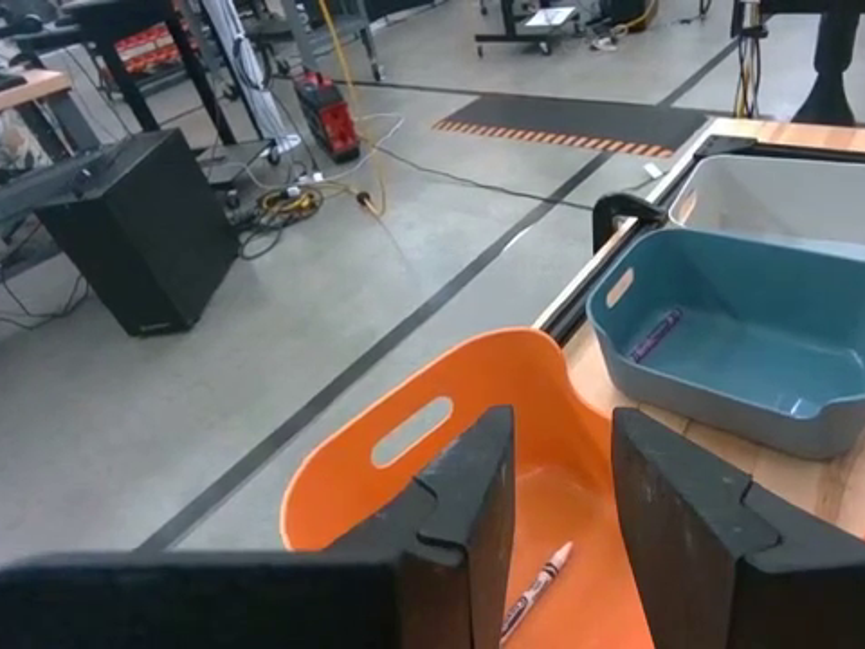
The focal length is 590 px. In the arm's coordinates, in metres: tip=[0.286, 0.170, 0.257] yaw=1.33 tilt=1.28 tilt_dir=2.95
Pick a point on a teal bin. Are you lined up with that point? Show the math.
Teal bin: at (759, 334)
Where the gripper would land if lowered straight down: below the image
Error right in the image ≈ 0.156 m
Error up in the image ≈ 0.313 m
Image right, in the arm's axes = (cos(yaw), sin(yaw)) = (cos(1.33), sin(1.33)) = (0.238, 0.971)
Image up, in the arm's axes = (-sin(yaw), cos(yaw)) = (-0.971, 0.238)
Move = error right * image right + error up * image up = 0.156 * (0.238, 0.971) + 0.313 * (-0.971, 0.238) = (-0.267, 0.226) m
Goal = tip + move = (0.286, 0.170) + (-0.267, 0.226) = (0.019, 0.396) m
Length of the move = sqrt((-0.267)^2 + 0.226^2) = 0.350 m
Lined up (within 0.02 m)? 0.350 >= 0.02, so no
